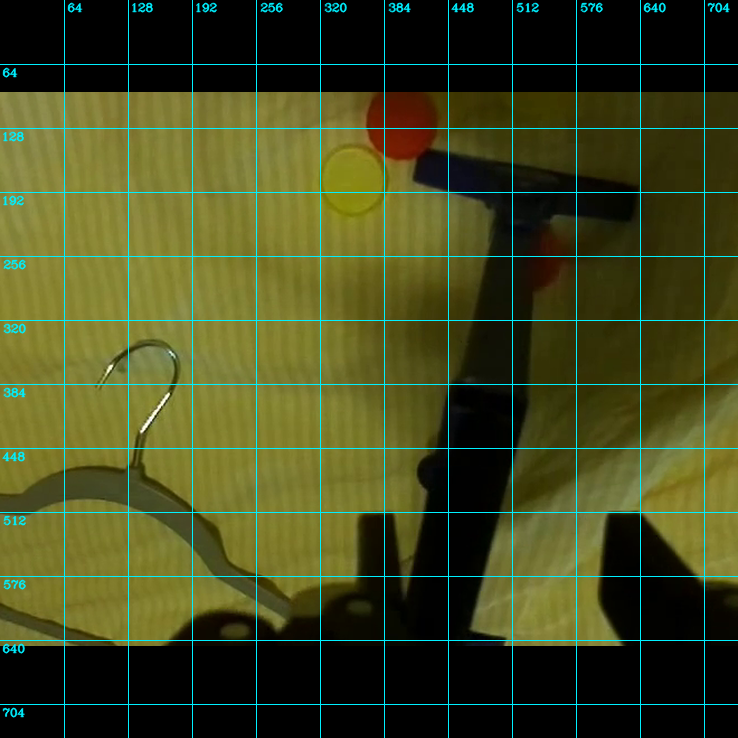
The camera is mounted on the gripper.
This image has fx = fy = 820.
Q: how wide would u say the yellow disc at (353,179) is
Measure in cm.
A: 3.3cm
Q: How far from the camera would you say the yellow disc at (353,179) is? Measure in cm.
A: 38.0cm
